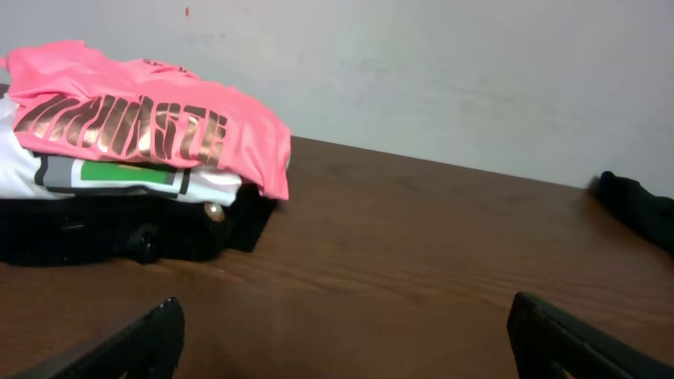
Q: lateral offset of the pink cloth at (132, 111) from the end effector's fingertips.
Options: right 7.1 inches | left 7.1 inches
left 7.1 inches
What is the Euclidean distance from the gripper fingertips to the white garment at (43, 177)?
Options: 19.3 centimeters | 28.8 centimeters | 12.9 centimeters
28.8 centimeters
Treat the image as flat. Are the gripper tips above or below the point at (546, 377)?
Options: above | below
above
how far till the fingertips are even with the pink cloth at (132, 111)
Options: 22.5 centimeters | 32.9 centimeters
22.5 centimeters
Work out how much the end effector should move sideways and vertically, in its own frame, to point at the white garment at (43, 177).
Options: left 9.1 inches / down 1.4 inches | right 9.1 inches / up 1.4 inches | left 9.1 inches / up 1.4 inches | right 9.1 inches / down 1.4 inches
left 9.1 inches / down 1.4 inches
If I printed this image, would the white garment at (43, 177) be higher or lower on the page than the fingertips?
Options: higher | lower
higher
